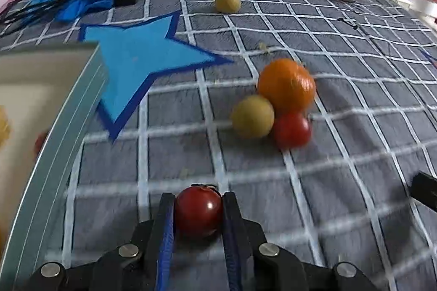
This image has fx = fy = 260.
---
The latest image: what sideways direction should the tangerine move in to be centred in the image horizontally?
Left

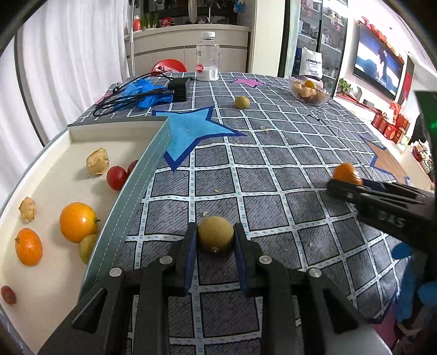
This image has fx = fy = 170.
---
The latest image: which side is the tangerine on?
Left

